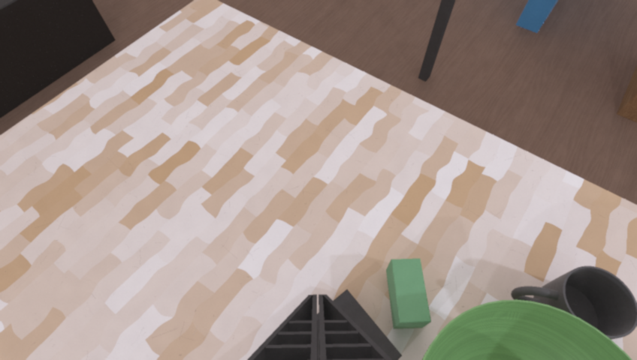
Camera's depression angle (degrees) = 60
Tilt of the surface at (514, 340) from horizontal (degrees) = 50
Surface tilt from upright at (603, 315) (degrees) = 2
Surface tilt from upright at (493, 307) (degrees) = 12
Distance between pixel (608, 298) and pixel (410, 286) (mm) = 219
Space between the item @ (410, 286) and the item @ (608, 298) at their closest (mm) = 97
